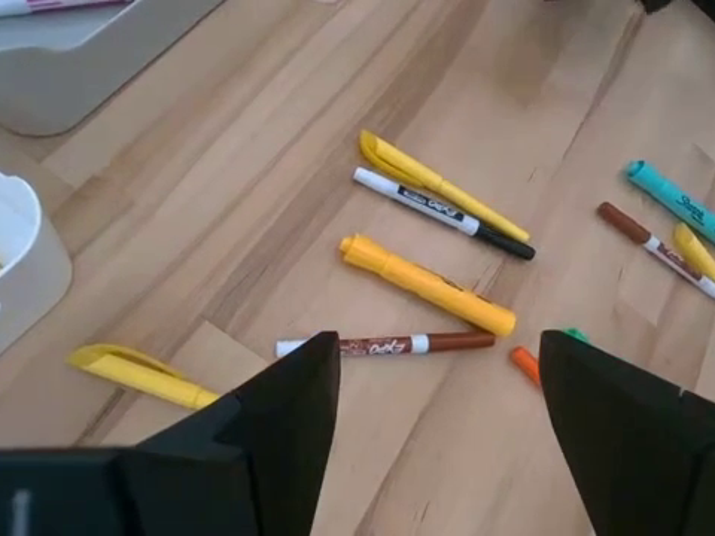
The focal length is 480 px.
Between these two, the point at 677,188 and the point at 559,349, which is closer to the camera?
the point at 559,349

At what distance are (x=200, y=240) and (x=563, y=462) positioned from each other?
26.7 centimetres

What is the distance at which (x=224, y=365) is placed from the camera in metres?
0.269

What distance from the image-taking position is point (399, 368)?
11.51 inches

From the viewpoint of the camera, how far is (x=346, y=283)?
0.977 feet

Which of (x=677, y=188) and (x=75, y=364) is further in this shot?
(x=677, y=188)

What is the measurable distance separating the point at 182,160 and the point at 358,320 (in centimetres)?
14.0

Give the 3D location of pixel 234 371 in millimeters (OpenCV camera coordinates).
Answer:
(-66, 57, 269)

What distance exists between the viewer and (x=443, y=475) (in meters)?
0.282

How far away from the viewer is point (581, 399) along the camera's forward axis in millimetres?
83

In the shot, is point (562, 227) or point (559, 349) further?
point (562, 227)

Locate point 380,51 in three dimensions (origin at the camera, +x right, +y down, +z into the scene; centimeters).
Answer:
(1.7, -15.7, 35.0)

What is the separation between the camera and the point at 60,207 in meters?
0.269

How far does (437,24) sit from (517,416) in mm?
296

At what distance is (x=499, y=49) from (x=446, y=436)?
0.985 feet

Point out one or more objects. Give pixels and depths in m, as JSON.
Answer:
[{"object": "brown-and-white marker", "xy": [391, 346], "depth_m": 0.287}]

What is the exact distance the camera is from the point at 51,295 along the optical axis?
0.241m

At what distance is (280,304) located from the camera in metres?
0.285
